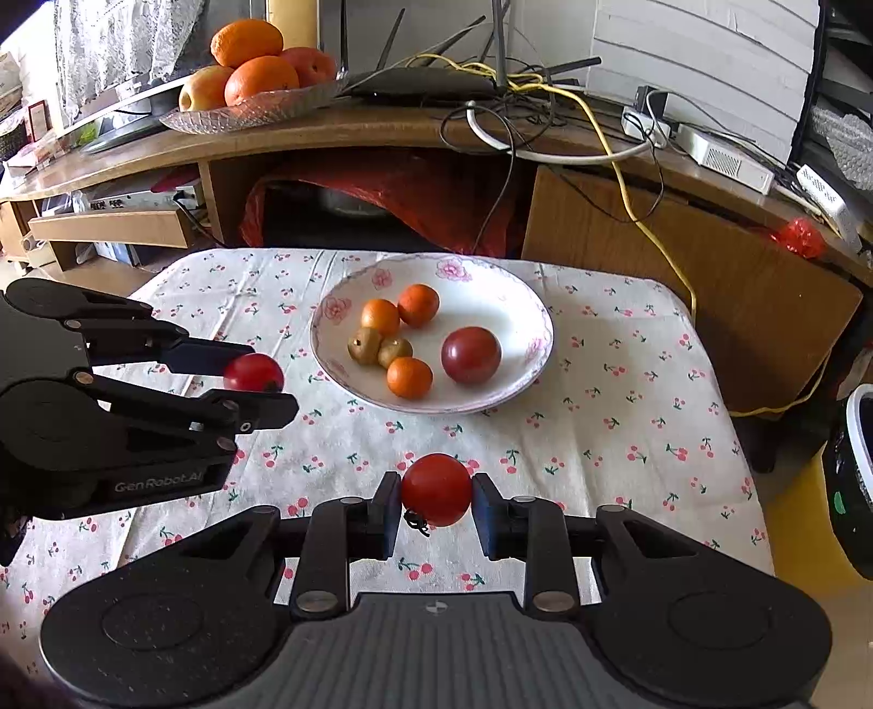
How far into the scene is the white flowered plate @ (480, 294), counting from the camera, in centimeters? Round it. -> It's 35 centimeters away.
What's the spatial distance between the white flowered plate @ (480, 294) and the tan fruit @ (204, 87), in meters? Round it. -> Straight line: 0.40 meters.
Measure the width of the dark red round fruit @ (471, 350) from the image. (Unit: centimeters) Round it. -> That'd be about 4 centimeters.
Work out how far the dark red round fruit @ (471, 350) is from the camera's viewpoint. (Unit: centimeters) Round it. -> I'd say 27 centimeters.
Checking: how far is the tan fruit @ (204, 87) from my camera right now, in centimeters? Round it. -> It's 31 centimeters away.
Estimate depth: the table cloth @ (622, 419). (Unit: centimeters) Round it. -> Maybe 28 centimeters.
